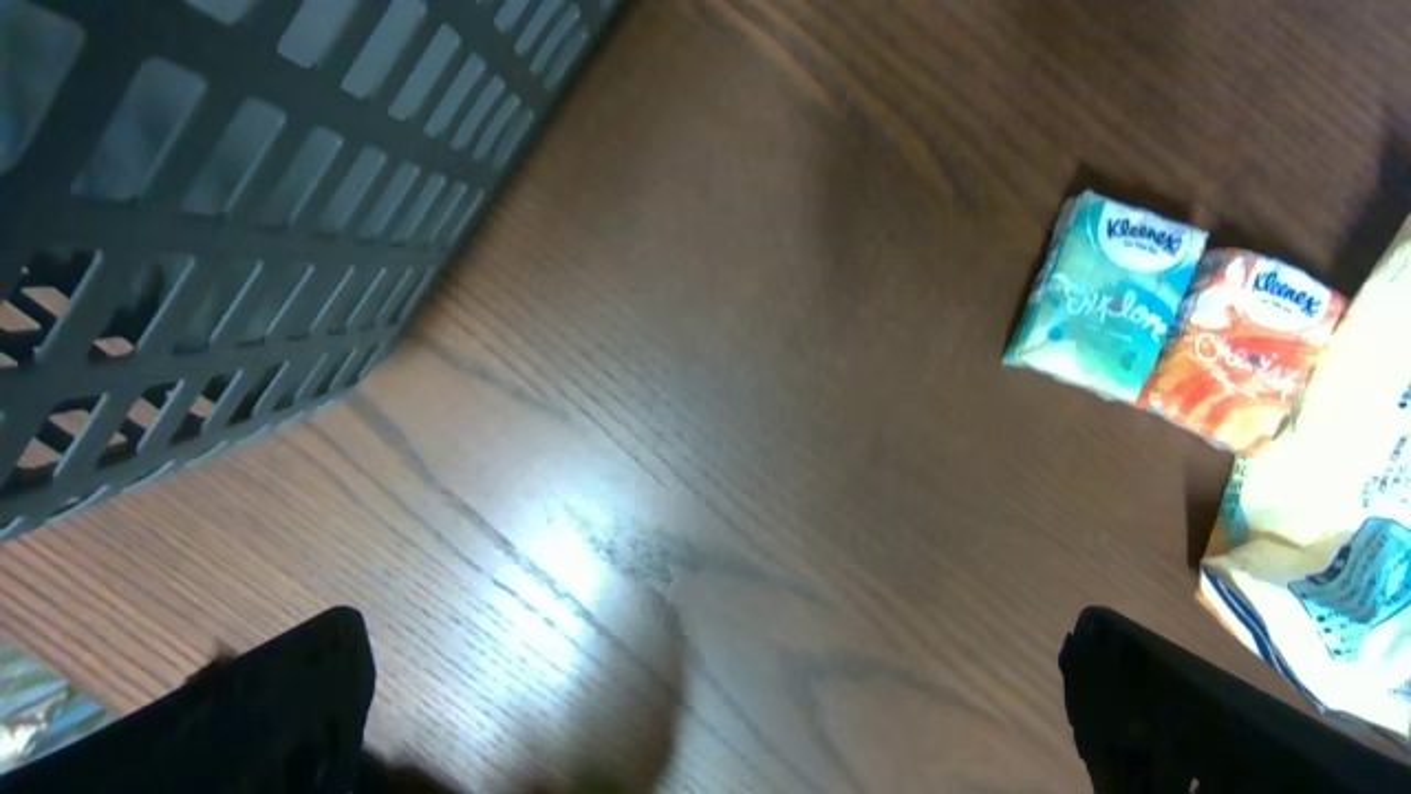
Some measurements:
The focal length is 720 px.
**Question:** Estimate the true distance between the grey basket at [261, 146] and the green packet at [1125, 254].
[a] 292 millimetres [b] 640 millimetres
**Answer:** [a] 292 millimetres

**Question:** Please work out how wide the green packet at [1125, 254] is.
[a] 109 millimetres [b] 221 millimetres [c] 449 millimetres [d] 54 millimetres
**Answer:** [d] 54 millimetres

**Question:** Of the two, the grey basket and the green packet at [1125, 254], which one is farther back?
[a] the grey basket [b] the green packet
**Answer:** [b] the green packet

